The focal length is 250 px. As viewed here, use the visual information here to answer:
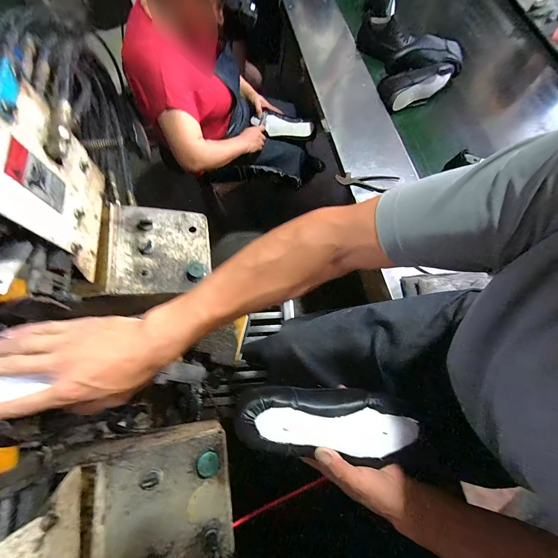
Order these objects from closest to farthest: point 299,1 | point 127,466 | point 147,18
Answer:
1. point 127,466
2. point 147,18
3. point 299,1

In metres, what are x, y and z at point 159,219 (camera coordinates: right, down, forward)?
(-0.311, -0.155, 0.658)

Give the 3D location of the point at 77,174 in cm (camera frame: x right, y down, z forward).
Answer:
(-32.8, -17.1, 41.3)

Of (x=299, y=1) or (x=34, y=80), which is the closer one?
(x=34, y=80)

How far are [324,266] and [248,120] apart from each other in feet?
3.29

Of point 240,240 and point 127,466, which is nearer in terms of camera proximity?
point 127,466

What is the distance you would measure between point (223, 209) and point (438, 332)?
1.11 m

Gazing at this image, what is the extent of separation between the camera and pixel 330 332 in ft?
1.91

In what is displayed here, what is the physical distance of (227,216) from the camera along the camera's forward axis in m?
1.35

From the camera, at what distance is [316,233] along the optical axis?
268 mm

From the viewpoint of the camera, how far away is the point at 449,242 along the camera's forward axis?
22.4cm

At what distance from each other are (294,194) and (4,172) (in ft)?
3.38

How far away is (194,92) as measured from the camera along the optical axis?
84.5 cm

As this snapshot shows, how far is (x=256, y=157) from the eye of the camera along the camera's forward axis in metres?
1.06

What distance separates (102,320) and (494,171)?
0.41m

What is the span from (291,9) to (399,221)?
138.1cm

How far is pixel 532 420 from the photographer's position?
1.150 feet

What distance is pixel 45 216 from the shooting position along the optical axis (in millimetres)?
331

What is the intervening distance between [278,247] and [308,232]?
0.117 ft

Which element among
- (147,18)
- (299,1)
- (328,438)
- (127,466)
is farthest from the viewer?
(299,1)

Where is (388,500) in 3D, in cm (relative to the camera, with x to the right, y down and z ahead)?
(13.9, 28.0, 32.1)

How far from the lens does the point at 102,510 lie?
43.6cm

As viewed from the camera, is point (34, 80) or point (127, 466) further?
point (127, 466)
